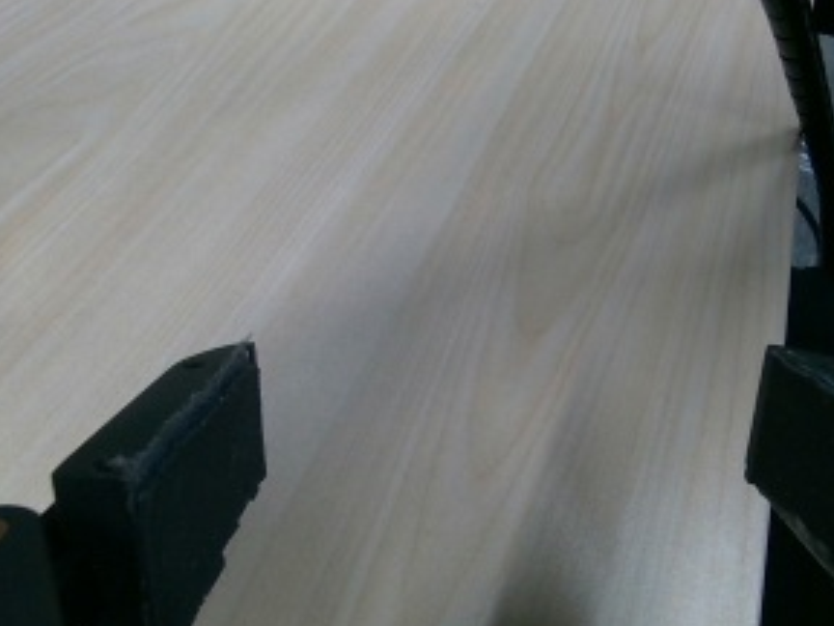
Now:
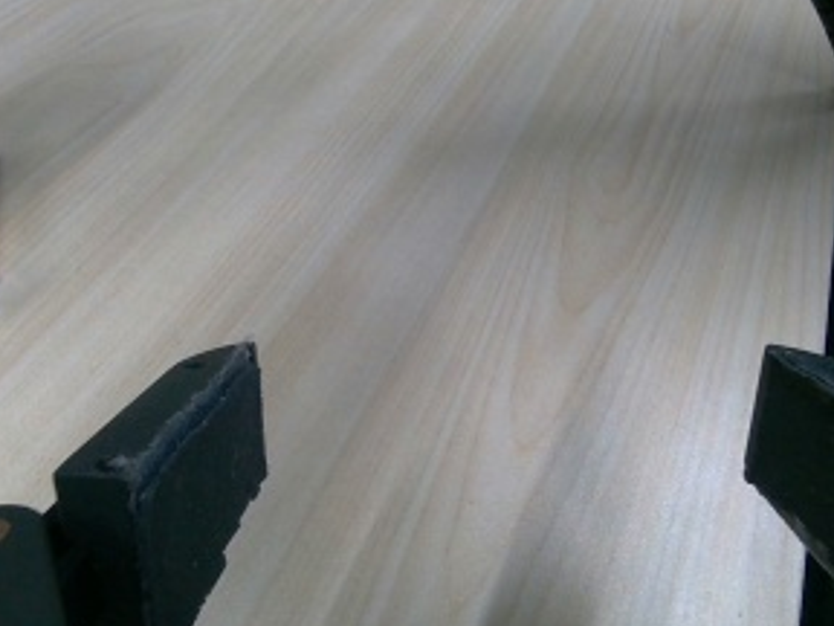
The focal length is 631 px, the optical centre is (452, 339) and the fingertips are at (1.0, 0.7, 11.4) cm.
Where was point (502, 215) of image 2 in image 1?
[460, 241]
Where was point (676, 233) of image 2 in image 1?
[633, 254]
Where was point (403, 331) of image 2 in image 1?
[361, 362]
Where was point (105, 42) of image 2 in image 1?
[63, 81]
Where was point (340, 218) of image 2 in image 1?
[298, 250]
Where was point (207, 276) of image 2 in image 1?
[165, 314]
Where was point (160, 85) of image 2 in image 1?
[119, 122]
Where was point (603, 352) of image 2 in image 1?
[561, 375]
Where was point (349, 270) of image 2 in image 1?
[306, 302]
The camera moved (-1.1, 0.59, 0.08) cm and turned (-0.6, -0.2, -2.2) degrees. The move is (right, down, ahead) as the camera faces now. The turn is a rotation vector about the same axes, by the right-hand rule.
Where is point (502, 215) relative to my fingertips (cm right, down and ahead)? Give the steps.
Same point in image 1: (460, 241)
Lens distortion: small
Without the rotation = (460, 241) rotated by (0.6, 0.2, 2.2) degrees = (466, 235)
Disparity in x = 466 - 502 = -36 px
Pixels from centre = 466 - 452 = 14 px
Depth = (focal length * move right - pixels from centre * move ahead) / disparity = (631 * (-1.1) - 14 * 0.08) / (-36) = (-694.1 - 1.12) / (-36) = -695.22 / (-36) = 19.3 cm
Right of the camera = (x - centre x) * depth / focal length = (502 - 452) * 19.3 / 631 = 1.5 cm
Down from the camera = (y - centre y) * depth / focal length = (215 - 339) * 19.3 / 631 = -3.8 cm
Offset = (right, down, depth) - fingertips = (1.5, -3.8, 19.3) - (1.0, 0.7, 11.4) = (0.5, -4.5, 7.9) cm
Between the fingers? no
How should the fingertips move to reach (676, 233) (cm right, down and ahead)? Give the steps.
Same point in image 1: (633, 254)
Lens distortion: small
Without the rotation = (633, 254) rotated by (0.6, 0.2, 2.2) degrees = (639, 254)
Disparity in x = 639 - 676 = -37 px
Pixels from centre = 639 - 452 = 187 px
Depth = (focal length * move right - pixels from centre * move ahead) / disparity = (631 * (-1.1) - 187 * 0.08) / (-37) = (-694.1 - 14.96) / (-37) = -709.06 / (-37) = 19.2 cm
Right of the camera = (x - centre x) * depth / focal length = (676 - 452) * 19.2 / 631 = 6.8 cm
Down from the camera = (y - centre y) * depth / focal length = (233 - 339) * 19.2 / 631 = -3.2 cm
Offset = (right, down, depth) - fingertips = (6.8, -3.2, 19.2) - (1.0, 0.7, 11.4) = (5.8, -3.9, 7.8) cm
Between the fingers? no
